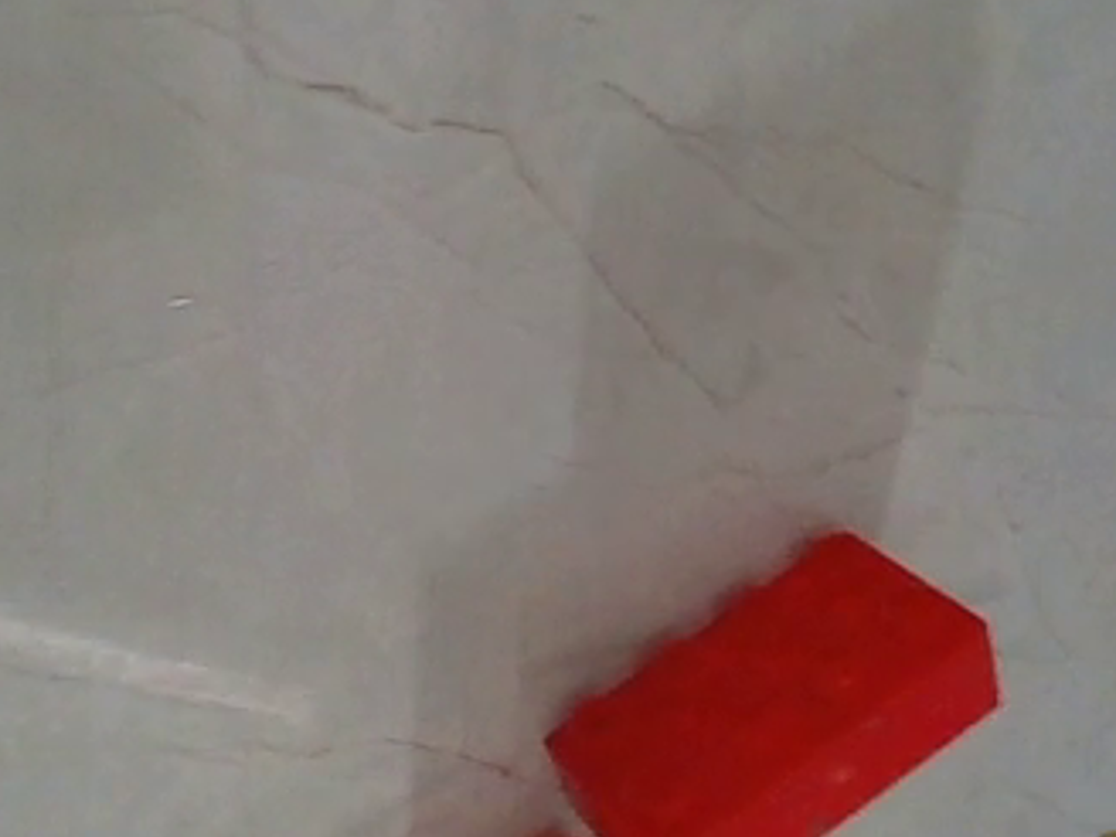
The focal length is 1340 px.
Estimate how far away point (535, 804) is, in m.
0.219
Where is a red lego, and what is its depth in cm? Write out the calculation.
Location: (763, 726)
Edges: (711, 624), (852, 811)
Size in pixels = sqrt((852 - 711)**2 + (811 - 624)**2) = 234 px
Actual size ~ 3.5 cm
Distance = focal length * actual size / size in pixels = 1340 * 3.5 / 234 = 20.0 cm
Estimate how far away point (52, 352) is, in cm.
15.4
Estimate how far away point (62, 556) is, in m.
0.165
